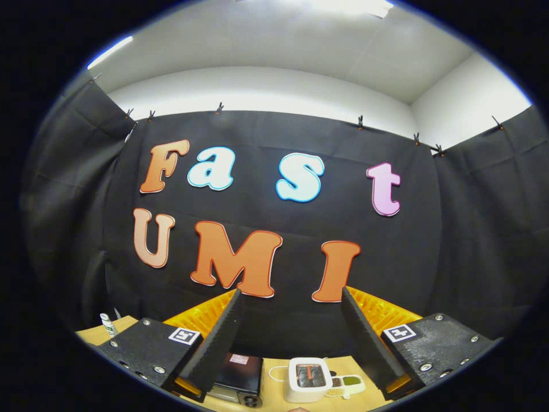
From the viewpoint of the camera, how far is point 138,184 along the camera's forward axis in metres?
0.796

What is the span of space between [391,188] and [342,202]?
0.827 feet

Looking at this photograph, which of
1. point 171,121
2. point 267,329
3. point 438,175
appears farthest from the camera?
point 171,121

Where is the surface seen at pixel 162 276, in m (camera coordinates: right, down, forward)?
(-0.509, 0.345, 0.670)

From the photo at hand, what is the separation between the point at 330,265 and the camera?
0.637 meters

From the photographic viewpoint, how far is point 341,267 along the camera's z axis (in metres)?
0.632

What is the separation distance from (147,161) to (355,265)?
3.768 ft

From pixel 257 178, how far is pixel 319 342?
32.41 inches

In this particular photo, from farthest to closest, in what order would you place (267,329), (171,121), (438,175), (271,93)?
1. (271,93)
2. (171,121)
3. (438,175)
4. (267,329)

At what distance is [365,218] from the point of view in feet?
2.193

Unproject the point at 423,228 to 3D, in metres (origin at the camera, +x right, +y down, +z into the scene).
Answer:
(0.662, 0.106, 0.640)

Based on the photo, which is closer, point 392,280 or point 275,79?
point 392,280

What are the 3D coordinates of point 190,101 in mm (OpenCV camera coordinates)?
(-822, -1140, 1389)

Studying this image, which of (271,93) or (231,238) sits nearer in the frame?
(231,238)

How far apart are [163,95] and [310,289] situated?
237.4 cm

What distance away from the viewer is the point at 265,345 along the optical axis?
0.566 m

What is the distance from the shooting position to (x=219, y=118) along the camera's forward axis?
844 millimetres

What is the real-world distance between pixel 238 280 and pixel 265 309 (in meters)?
0.170

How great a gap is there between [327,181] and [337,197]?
0.266 ft

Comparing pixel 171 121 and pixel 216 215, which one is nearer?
pixel 216 215

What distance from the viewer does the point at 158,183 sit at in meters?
0.783

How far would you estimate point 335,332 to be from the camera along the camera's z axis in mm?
563

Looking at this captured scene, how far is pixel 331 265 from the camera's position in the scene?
25.05 inches
